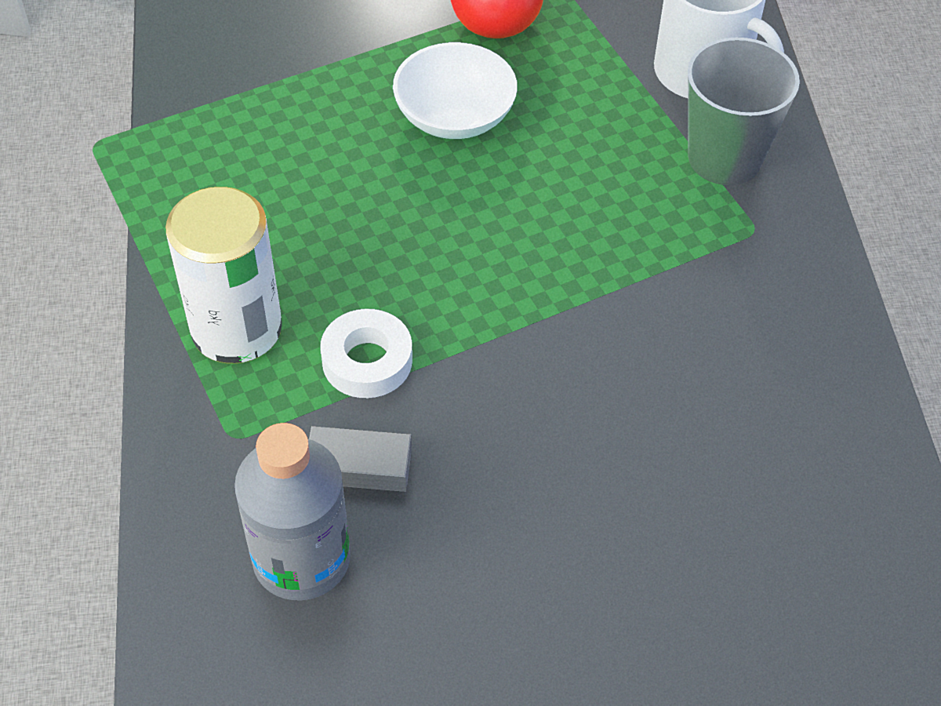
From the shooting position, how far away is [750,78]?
1.132m

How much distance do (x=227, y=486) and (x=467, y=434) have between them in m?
0.168

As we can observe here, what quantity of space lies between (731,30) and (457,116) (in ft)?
0.748

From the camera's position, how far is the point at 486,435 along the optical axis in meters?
1.004

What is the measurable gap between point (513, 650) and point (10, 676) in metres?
1.034

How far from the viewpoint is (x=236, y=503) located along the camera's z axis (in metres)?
0.970

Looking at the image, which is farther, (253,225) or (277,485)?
(253,225)

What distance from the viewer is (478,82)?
1.194 m

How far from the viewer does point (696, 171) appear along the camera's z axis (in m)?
1.149

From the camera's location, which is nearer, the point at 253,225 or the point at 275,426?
the point at 275,426

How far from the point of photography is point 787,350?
41.36 inches

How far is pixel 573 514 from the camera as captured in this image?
0.969 m

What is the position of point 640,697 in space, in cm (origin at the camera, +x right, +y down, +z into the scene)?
(10.5, 21.3, 89.4)

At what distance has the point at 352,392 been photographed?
1018mm

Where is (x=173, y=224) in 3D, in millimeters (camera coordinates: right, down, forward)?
(-196, -84, 952)

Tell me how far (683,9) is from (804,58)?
1.330 meters

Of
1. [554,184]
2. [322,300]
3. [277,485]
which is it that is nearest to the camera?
[277,485]
